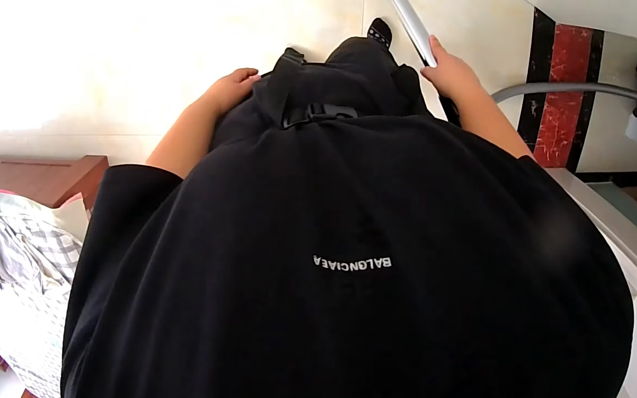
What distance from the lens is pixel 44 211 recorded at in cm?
94.5

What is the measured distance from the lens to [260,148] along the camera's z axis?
0.277 meters

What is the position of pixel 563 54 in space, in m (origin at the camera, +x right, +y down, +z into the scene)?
(1.163, -0.625, 1.158)

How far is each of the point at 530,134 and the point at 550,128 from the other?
0.410 feet

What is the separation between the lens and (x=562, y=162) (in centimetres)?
147.9

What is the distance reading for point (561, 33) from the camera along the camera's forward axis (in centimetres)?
112.0

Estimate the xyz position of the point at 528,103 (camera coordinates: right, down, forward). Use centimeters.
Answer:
(98.5, -40.9, 130.0)

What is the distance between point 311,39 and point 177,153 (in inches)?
36.18

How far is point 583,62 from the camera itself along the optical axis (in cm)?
117.2

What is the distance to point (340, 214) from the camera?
226mm

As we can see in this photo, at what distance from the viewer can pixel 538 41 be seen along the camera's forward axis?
44.91 inches

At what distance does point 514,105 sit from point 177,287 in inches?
61.25

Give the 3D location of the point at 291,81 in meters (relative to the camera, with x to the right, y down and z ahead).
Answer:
(-0.033, -0.144, 0.395)

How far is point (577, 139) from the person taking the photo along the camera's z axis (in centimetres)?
139.5

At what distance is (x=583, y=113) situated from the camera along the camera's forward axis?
4.401 feet

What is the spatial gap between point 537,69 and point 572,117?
15.69 inches

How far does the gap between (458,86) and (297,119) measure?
273mm
